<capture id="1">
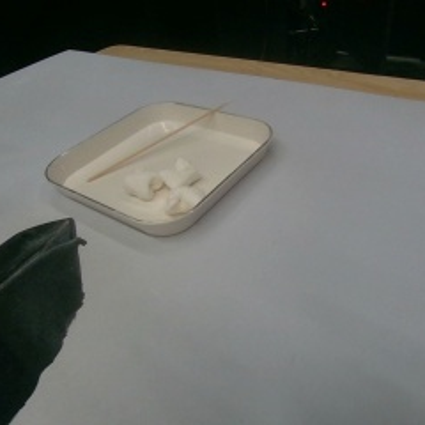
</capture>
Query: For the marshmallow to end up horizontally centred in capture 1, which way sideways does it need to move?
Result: right
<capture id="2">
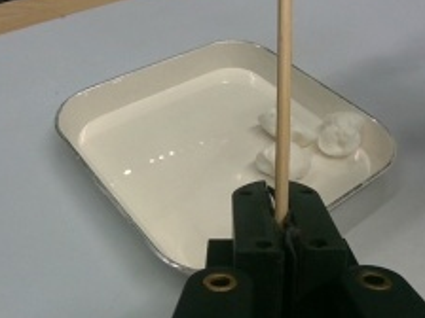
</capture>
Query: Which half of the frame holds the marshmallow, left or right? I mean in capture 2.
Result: right
